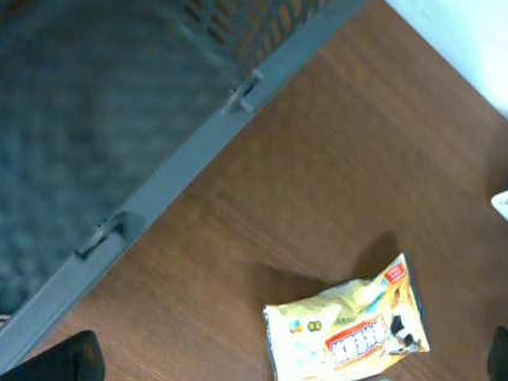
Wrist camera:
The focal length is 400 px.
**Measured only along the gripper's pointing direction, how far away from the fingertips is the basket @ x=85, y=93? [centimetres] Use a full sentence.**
The approach-axis offset between the TCP and the basket @ x=85, y=93 is 36.9 centimetres.

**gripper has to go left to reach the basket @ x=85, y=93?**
yes

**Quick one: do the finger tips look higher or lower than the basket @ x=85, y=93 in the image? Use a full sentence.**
In the image, the finger tips appear lower than the basket @ x=85, y=93.

